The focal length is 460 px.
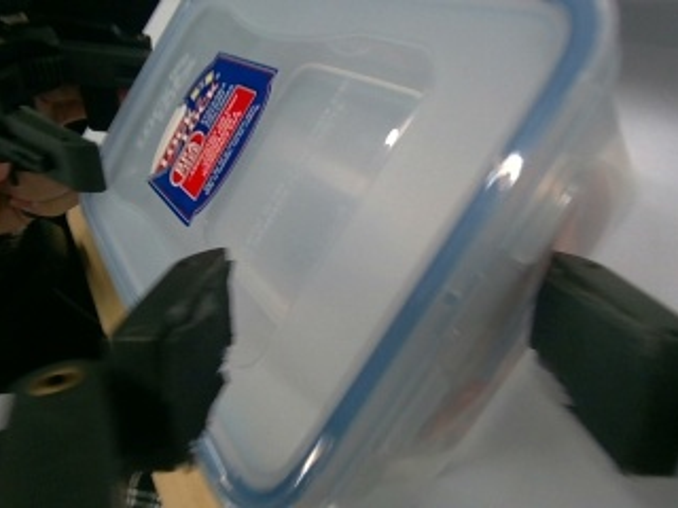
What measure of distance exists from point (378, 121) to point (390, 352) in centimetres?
5.0

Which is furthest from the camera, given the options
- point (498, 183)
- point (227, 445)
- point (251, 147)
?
point (251, 147)

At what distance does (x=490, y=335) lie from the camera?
0.279ft

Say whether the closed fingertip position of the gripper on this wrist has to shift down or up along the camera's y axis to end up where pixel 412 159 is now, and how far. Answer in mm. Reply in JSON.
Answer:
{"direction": "up", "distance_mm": 25}

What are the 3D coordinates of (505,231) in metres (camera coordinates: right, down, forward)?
(0.029, -0.004, 0.080)

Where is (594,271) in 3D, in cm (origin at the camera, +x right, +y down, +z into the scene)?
(4.5, 0.3, 8.1)

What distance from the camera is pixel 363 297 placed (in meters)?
0.091

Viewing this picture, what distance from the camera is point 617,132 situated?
13.4 cm

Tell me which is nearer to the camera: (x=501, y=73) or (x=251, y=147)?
(x=501, y=73)

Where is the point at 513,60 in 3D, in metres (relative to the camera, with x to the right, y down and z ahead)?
(0.032, -0.036, 0.084)

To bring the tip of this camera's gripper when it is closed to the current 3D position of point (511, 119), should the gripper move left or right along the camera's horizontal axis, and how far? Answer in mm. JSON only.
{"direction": "right", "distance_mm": 21}

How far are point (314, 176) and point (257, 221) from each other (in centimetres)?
2.0

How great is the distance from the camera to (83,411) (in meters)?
0.055

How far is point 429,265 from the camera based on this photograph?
0.272 ft

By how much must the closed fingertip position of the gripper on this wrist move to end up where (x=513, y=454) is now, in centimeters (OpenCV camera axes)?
(3.9, 4.9, 1.4)

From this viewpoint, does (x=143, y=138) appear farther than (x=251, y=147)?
Yes

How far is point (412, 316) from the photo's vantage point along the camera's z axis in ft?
0.270

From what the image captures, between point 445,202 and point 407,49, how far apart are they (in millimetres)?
39

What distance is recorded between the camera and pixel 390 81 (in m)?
0.101

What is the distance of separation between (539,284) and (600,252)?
0.055m

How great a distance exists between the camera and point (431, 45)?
0.318 feet

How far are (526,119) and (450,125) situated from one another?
0.049ft

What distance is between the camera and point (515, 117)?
8.0 cm

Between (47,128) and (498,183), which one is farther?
(47,128)

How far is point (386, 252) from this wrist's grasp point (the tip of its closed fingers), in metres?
0.023

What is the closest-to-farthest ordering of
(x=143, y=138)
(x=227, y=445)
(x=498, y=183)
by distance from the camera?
(x=498, y=183), (x=227, y=445), (x=143, y=138)

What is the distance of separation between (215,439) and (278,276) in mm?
37
